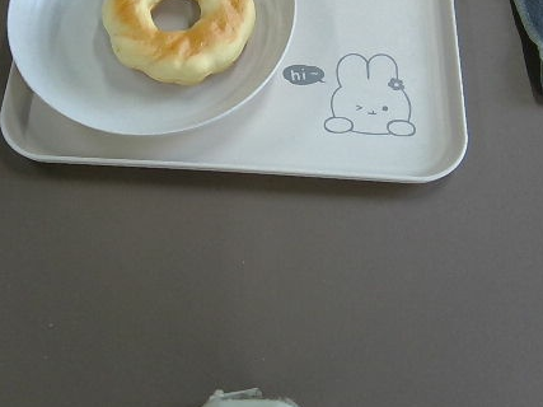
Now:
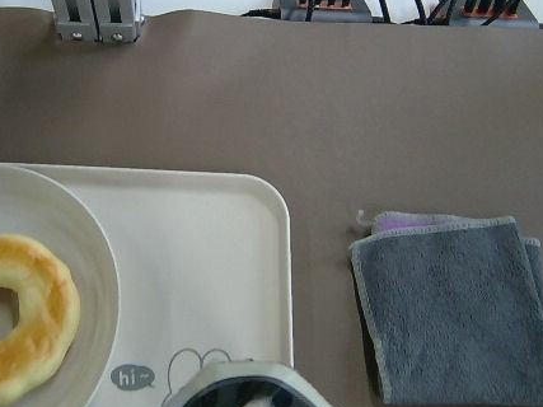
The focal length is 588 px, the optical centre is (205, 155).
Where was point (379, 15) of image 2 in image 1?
out of view
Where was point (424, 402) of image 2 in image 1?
out of view
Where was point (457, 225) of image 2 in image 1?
out of view
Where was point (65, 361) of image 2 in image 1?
[242, 57]
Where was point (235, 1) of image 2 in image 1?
out of view
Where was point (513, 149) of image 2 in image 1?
out of view
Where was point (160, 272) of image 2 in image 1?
out of view
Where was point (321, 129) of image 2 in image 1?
out of view
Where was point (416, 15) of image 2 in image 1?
out of view
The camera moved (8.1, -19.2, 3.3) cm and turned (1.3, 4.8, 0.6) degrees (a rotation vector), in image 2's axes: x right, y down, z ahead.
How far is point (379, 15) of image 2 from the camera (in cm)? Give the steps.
Match in image 1: out of view, so can't triangulate
Estimated depth ~ 62.9 cm
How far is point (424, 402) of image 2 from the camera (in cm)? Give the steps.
Match in image 1: out of view, so can't triangulate
Estimated depth ~ 37.7 cm
